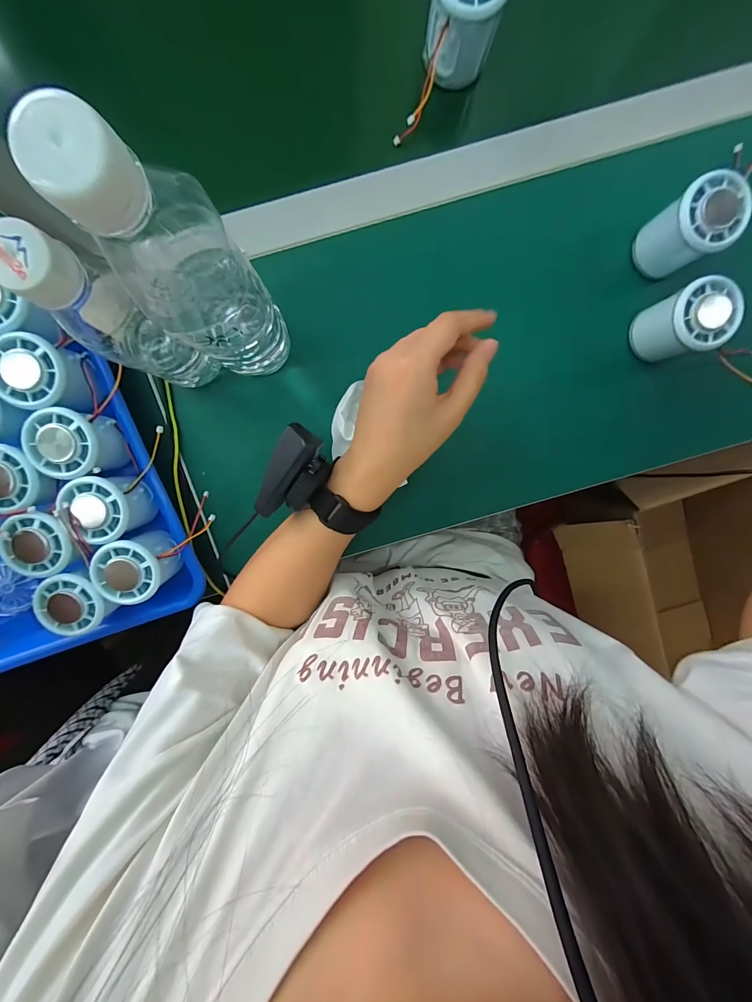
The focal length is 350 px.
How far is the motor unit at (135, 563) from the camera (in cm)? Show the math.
Edges: (90, 580), (175, 545)
Real span ≈ 8.2 cm
Apparent span = √((175 − 90)² + (580 − 545)²) = 92 px
Distance from the camera = focal length × real span / apparent span = 350 × 8.2 / 92 = 31.2 cm
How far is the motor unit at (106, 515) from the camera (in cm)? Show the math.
Edges: (56, 510), (157, 510)
Real span ≈ 8.9 cm
Apparent span = 157 − 56 = 101 px
Distance from the camera = focal length × real span / apparent span = 350 × 8.9 / 101 = 30.8 cm
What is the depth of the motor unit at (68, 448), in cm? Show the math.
Edges: (20, 443), (127, 444)
Real span ≈ 9.0 cm
Apparent span = √((127 − 20)² + (444 − 443)²) = 107 px
Distance from the camera = focal length × real span / apparent span = 350 × 9.0 / 107 = 29.4 cm
